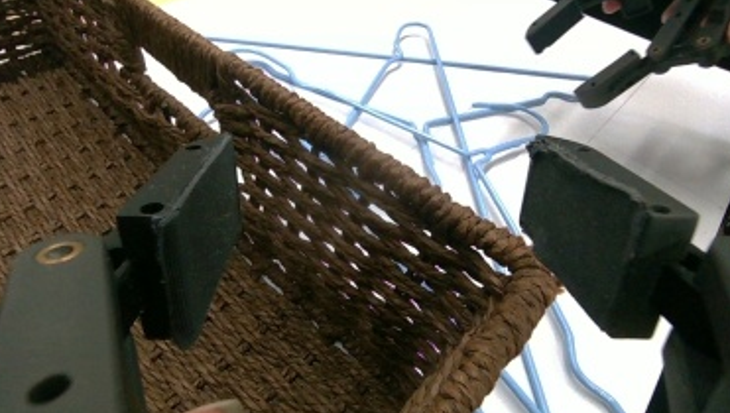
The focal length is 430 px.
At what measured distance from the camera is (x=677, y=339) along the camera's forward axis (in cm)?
7.4

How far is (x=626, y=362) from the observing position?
23.6 cm

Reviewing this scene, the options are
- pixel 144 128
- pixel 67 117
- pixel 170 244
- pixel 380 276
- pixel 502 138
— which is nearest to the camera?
pixel 170 244

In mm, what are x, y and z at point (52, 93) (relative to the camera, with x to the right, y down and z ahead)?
(-226, -82, 299)

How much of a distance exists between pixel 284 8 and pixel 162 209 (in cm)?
42.6

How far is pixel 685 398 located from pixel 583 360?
0.183 m

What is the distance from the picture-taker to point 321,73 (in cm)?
37.6

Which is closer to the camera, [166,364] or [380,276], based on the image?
[380,276]

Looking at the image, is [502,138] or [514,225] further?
[502,138]

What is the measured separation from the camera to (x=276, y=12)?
43.7 cm

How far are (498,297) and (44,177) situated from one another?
269mm

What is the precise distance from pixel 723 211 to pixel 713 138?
10.2cm

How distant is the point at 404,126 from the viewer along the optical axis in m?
0.340

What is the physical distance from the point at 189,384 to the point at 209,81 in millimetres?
135

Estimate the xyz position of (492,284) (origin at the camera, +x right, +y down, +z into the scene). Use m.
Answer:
(0.036, 0.022, 0.121)

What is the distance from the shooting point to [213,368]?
19.6 cm

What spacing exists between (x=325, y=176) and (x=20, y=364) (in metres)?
0.118

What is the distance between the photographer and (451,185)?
306 millimetres

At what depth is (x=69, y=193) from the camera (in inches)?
9.70

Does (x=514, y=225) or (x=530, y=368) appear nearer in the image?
(x=530, y=368)

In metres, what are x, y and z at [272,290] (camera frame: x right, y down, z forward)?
(-0.050, 0.045, 0.228)

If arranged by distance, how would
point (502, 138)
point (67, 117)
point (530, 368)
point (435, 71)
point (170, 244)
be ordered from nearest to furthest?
1. point (170, 244)
2. point (530, 368)
3. point (67, 117)
4. point (502, 138)
5. point (435, 71)

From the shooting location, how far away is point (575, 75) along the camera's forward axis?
43.4cm
